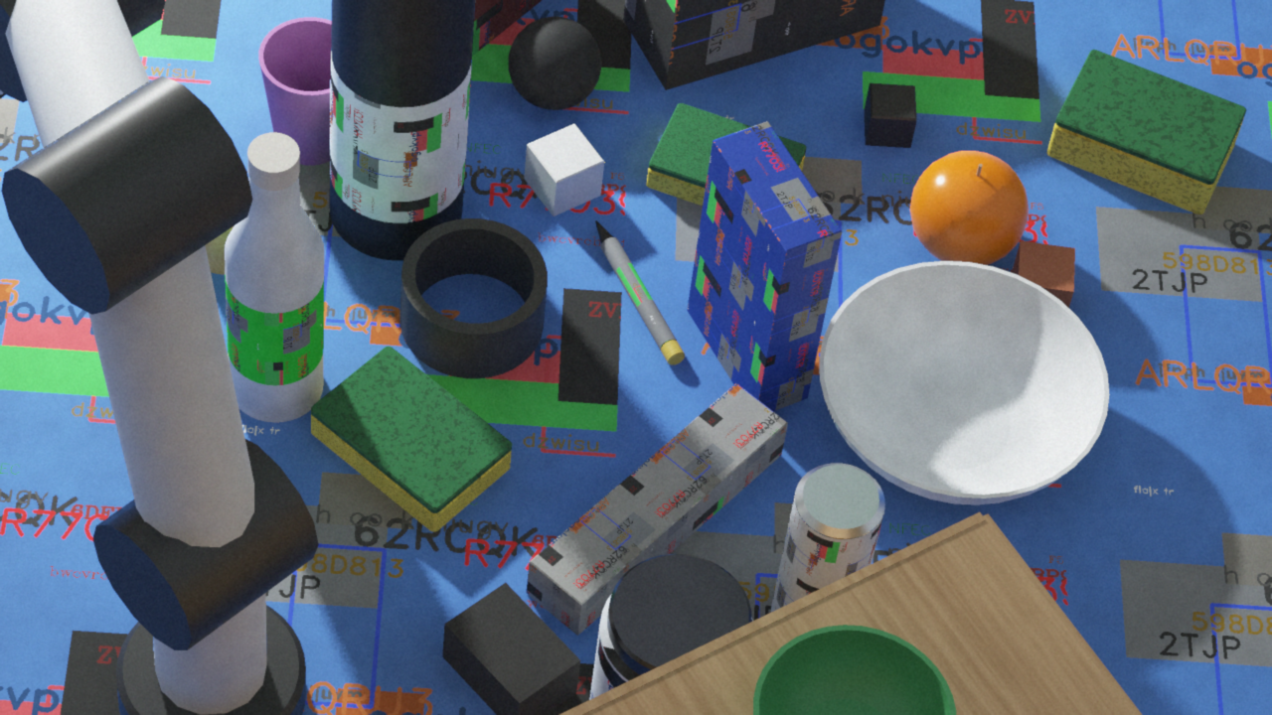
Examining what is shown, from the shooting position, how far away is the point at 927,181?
222.4 cm

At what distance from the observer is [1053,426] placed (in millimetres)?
2169

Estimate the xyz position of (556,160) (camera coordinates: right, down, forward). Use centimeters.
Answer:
(-5.2, -13.0, 223.7)

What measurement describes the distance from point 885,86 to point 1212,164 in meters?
0.226

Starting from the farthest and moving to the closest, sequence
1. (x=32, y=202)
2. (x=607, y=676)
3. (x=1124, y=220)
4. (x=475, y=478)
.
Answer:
(x=1124, y=220) → (x=475, y=478) → (x=607, y=676) → (x=32, y=202)

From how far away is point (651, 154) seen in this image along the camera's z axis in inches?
90.36

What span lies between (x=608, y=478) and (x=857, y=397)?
170 mm

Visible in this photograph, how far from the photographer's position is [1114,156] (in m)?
2.292

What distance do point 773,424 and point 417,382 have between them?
0.225 m

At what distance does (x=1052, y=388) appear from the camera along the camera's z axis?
2.183 metres

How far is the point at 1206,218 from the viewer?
2.300 meters

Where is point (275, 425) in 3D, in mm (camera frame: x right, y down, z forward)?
(-227, 43, 2140)

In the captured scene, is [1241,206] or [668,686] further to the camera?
[1241,206]

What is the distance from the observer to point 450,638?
79.65 inches

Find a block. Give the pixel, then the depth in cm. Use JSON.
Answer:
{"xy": [510, 655], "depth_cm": 200.9}

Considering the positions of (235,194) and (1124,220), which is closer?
(235,194)

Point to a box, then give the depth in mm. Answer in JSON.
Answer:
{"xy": [656, 506], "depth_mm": 2082}

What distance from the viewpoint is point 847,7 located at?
92.34 inches

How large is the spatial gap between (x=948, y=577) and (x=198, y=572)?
0.409 m
